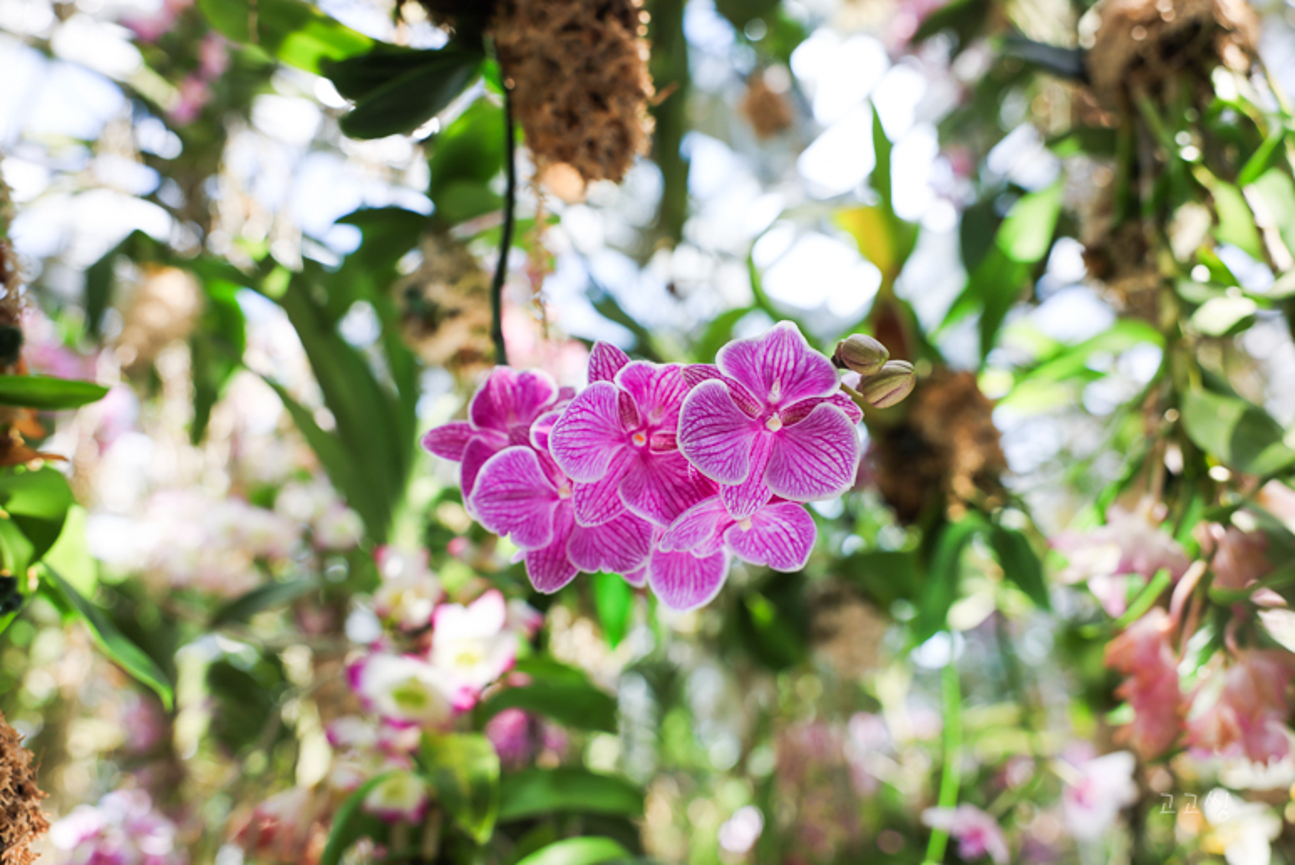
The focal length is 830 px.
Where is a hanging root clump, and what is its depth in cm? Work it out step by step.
Position in the image: (940, 450)
Endpoints: (902, 522), (974, 374)
Size in pixels = √((974 − 902)² + (522 − 374)²) = 165 px
Actual size ≈ 14.0 cm
Depth = focal length × actual size / size in pixels = 830 × 14.0 / 165 = 70.4 cm
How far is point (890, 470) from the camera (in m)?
0.729
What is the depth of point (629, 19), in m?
0.469
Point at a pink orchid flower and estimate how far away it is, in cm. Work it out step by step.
Position in the image: (769, 423)
Endpoints: (716, 357), (836, 495)
Size in pixels = √((836 − 716)² + (495 − 357)²) = 183 px
Actual size ≈ 6.6 cm
Depth = focal length × actual size / size in pixels = 830 × 6.6 / 183 = 29.9 cm
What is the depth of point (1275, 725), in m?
0.474
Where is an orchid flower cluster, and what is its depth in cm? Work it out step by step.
Position in the image: (667, 460)
Endpoints: (463, 493), (912, 386)
Size in pixels = √((912 − 463)² + (493 − 386)²) = 462 px
Actual size ≈ 17.6 cm
Depth = focal length × actual size / size in pixels = 830 × 17.6 / 462 = 31.6 cm
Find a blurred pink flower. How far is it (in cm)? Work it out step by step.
Position in the image: (1148, 683)
Endpoints: (1145, 616), (1155, 755)
Size in pixels = √((1155 − 1145)² + (755 − 616)²) = 139 px
Actual size ≈ 8.5 cm
Depth = focal length × actual size / size in pixels = 830 × 8.5 / 139 = 50.8 cm
